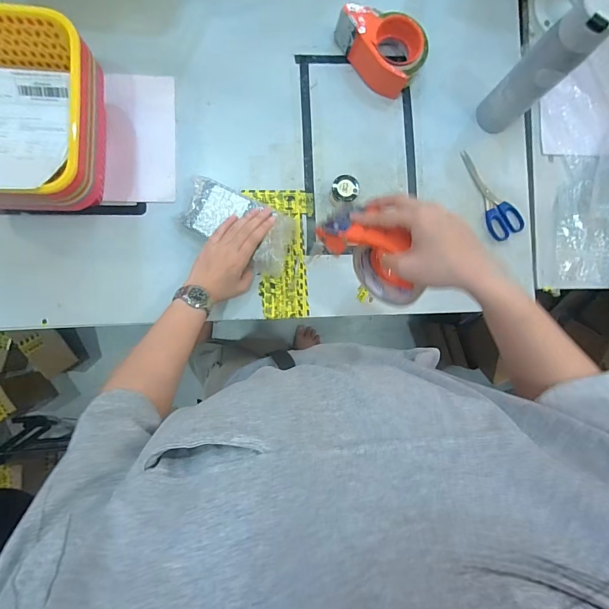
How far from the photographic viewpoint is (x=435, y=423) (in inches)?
9.52

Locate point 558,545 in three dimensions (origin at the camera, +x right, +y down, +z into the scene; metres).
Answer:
(0.122, 0.116, 0.168)

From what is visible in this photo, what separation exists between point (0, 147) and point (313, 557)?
1.959ft

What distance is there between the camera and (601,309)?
1265 mm

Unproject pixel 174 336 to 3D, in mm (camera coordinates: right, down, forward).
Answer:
(-159, 39, 445)

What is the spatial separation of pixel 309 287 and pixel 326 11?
1.574ft

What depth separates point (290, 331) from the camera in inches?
52.66

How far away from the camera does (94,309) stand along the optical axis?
58.2cm

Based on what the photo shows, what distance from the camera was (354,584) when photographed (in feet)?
0.514

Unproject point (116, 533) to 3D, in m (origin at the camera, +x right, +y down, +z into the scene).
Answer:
(-0.108, 0.132, 0.206)

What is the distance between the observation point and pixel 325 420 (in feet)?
0.816

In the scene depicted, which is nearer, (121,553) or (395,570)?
(395,570)

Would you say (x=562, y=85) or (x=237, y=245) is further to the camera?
(x=562, y=85)

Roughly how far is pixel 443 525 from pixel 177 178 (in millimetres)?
592

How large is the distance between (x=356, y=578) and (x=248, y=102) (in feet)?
2.166

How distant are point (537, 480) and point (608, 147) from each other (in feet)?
2.325

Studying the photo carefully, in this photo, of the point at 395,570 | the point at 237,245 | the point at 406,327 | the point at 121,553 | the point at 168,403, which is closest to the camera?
the point at 395,570

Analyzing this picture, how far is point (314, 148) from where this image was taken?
0.617 metres

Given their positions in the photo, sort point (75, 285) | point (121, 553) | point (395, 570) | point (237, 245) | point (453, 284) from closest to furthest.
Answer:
point (395, 570) → point (121, 553) → point (453, 284) → point (237, 245) → point (75, 285)

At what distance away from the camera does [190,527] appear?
198 millimetres

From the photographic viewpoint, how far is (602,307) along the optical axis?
125.4 centimetres

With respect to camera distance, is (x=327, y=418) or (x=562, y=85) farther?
(x=562, y=85)

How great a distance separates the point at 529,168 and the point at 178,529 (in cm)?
75.4
